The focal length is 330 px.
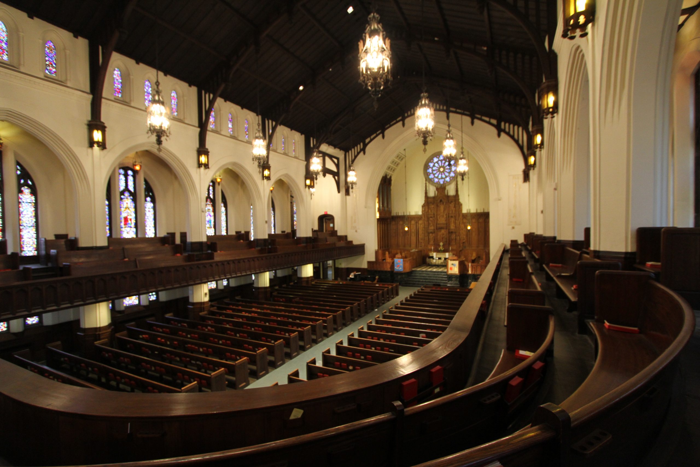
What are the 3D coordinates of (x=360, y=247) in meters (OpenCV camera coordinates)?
(0.71, 0.89, 21.67)

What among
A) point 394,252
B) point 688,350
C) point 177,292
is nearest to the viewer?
point 688,350

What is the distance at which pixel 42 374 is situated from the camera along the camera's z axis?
21.2 ft

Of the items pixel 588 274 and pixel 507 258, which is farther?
pixel 507 258

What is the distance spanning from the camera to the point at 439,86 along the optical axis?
51.6 feet

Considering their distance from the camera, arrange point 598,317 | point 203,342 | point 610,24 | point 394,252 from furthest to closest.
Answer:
point 394,252
point 203,342
point 610,24
point 598,317

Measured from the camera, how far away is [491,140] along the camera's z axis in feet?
61.5

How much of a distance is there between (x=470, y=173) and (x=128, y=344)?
68.3 ft

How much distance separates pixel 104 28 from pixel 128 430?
11.8 metres

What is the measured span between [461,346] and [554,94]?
18.4 ft

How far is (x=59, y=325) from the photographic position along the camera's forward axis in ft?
32.0

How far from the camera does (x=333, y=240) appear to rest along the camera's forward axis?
20672mm

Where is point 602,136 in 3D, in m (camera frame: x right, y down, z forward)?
(3.35, -1.28, 4.40)

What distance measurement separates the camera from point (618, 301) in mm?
2965

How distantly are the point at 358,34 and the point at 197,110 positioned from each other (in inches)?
287

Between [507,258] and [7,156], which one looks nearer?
[7,156]

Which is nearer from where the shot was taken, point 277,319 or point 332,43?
point 277,319

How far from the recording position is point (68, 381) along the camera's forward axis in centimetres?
563

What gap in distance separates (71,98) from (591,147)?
493 inches

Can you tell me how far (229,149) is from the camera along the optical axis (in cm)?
1463

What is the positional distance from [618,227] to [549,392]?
8.25 feet

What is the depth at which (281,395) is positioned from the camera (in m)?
2.38

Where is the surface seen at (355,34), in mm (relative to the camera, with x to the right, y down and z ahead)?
(209, -8235, 13727)
